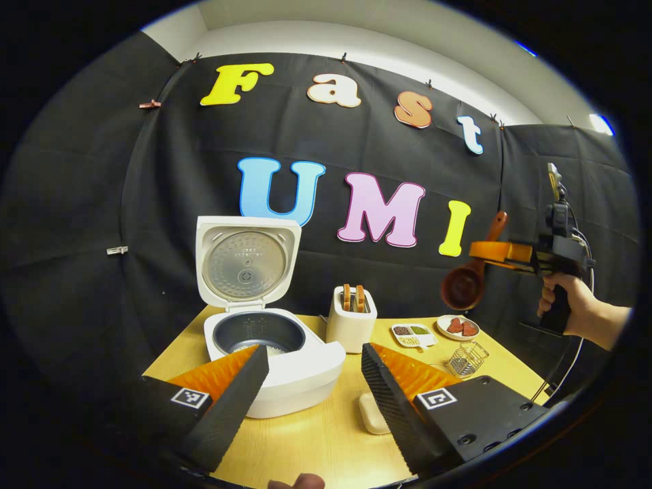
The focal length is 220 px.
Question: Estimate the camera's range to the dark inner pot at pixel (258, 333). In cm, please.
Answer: The depth is 50.0cm.

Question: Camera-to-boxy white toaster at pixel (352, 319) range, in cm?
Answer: Roughly 55.3cm from the viewpoint.

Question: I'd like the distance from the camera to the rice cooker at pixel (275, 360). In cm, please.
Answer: I'd estimate 30.2cm.

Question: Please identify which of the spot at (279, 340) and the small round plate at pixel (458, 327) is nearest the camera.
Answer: The spot at (279, 340) is the nearer one.

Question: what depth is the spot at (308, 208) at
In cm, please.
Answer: 77.9cm from the camera.

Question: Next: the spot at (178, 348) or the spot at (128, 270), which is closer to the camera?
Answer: The nearer one is the spot at (178, 348).

